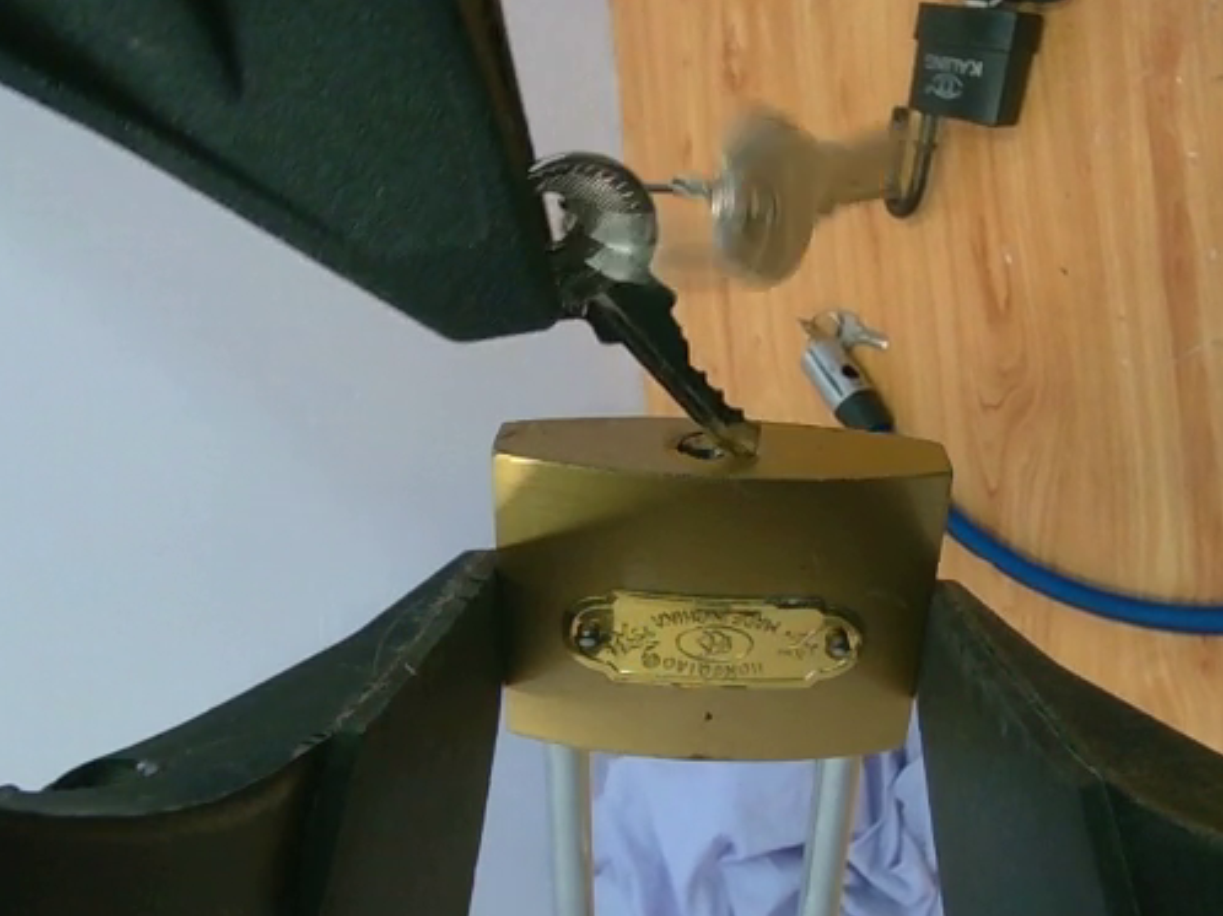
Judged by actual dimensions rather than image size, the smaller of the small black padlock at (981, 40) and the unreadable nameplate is the unreadable nameplate.
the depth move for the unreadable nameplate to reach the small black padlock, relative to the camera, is farther
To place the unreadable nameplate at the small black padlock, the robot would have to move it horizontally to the right in the image.
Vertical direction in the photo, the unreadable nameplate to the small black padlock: up.
